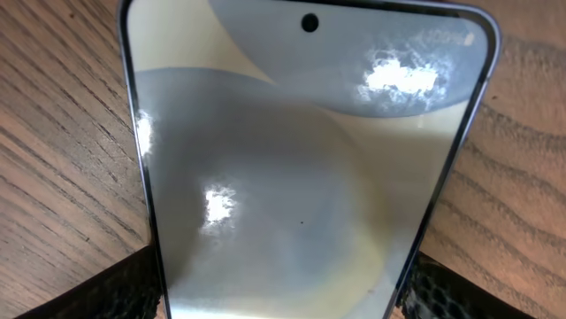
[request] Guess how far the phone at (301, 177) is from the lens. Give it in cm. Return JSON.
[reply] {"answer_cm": 7.2}
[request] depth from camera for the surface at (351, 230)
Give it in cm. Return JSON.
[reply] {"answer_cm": 7.8}
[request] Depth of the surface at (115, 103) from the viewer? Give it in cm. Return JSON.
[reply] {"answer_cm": 7.3}
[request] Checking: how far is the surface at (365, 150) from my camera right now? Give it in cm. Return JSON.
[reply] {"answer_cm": 6.8}
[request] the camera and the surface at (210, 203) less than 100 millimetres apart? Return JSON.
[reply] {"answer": true}
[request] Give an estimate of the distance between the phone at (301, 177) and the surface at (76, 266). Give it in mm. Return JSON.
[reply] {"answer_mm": 90}
